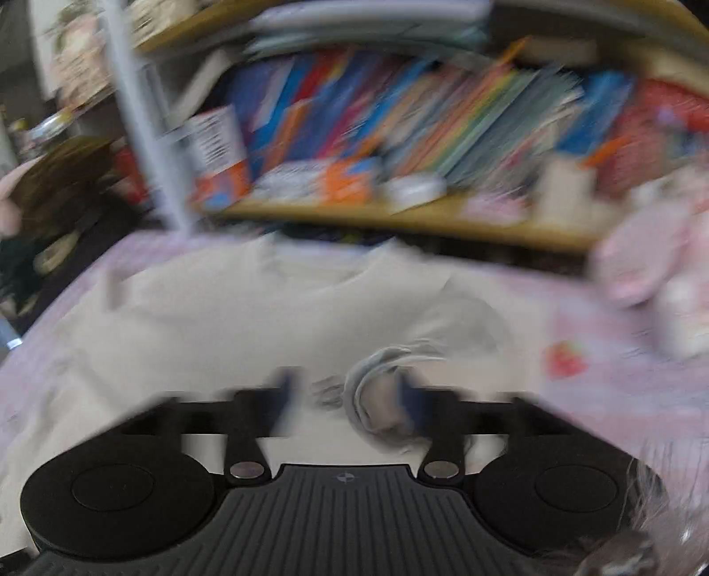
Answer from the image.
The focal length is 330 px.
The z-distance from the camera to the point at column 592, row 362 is 22.6 centimeters.
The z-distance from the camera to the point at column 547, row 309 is 28.1 centimeters.
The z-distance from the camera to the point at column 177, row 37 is 29.3 centimeters.
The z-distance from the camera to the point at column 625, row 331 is 23.8 centimeters.
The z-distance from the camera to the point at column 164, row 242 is 52.1 centimeters.
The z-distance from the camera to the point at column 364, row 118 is 36.7 centimeters.
